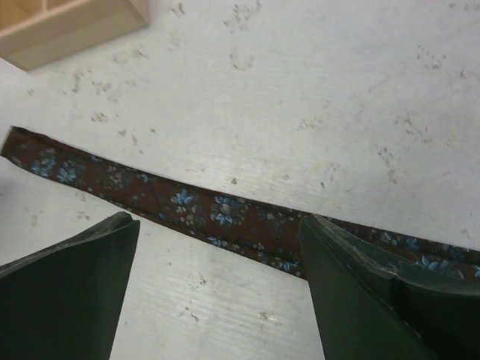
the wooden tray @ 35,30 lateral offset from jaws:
Left 17.8 cm.
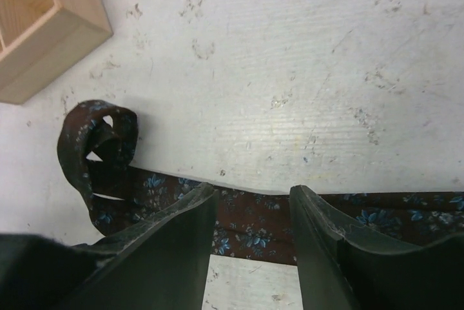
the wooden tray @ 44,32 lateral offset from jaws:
Left 19.1 cm.
